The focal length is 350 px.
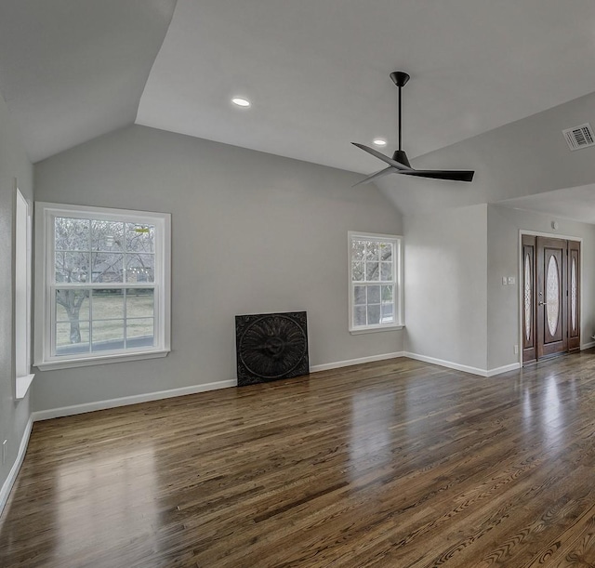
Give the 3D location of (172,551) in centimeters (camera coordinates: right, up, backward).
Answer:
(-63, -134, -176)

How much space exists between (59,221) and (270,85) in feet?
8.28

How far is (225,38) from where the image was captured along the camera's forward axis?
95.0 inches

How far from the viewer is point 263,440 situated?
302 cm

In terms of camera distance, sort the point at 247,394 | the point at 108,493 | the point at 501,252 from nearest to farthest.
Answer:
the point at 108,493, the point at 247,394, the point at 501,252

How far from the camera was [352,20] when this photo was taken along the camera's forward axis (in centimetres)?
220

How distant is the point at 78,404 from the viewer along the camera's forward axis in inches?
143

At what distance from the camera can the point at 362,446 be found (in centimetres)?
286

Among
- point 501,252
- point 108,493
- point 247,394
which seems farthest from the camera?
point 501,252

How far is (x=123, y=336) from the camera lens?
154 inches

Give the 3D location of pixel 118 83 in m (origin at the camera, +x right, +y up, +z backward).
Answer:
(-1.38, 1.55, -2.70)

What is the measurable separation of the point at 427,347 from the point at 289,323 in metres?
2.43

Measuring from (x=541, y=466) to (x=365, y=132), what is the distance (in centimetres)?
345

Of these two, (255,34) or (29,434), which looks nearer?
(255,34)

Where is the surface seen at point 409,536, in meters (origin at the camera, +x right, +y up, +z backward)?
(0.59, -1.33, -1.85)

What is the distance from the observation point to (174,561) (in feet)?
5.57

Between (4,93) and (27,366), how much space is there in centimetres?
239

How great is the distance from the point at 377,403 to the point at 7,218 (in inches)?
142

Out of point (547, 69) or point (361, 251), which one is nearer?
point (547, 69)

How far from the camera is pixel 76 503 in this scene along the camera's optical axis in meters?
2.17

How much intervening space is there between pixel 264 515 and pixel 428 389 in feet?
9.52

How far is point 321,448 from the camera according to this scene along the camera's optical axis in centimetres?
284

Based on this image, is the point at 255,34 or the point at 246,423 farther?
the point at 246,423
